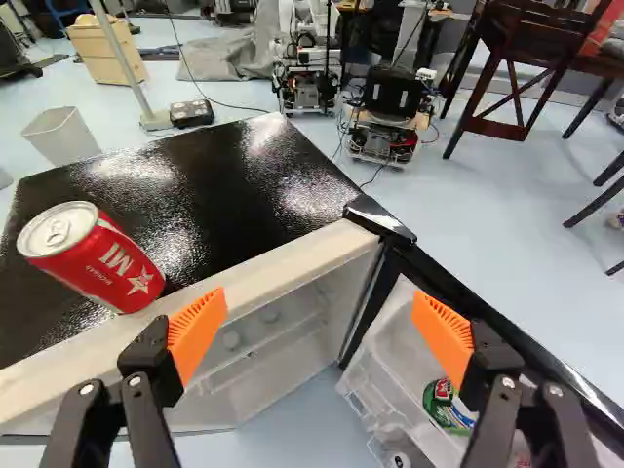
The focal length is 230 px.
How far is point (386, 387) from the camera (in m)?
0.422
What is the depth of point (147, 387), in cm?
9.9
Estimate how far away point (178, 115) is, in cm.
202.6
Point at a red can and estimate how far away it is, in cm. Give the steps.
Location: (96, 257)
Opposite edges: (75, 289), (114, 224)
Apparent span = √((114 − 75)² + (289 − 224)²) = 76 px
Physical span ≈ 6.2 cm
Distance = focal length × physical span / apparent span = 230 × 6.2 / 76 = 18.8 cm
